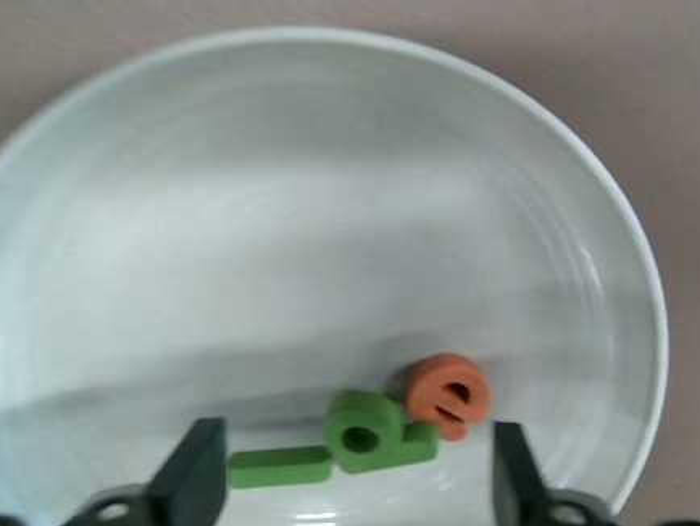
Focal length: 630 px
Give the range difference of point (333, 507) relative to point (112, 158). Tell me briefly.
Approximately 1.8 inches.
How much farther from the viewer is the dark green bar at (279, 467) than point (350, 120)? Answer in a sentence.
Depth difference is 1.3 inches.
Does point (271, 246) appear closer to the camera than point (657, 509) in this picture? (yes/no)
yes
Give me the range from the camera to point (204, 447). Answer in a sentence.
The depth is 5.7 inches.
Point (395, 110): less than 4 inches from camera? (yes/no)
no
